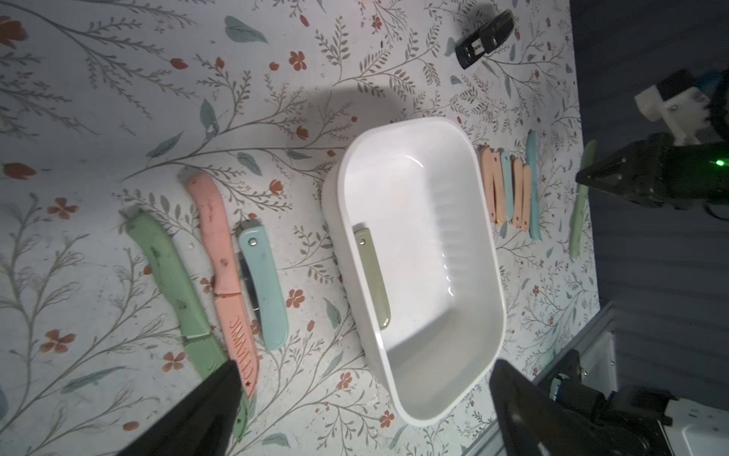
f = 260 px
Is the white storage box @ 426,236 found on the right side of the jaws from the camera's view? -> yes
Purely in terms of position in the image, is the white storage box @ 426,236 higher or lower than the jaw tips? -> higher
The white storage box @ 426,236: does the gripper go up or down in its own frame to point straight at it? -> down
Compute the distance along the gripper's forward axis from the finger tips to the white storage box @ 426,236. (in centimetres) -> ~20.5 centimetres
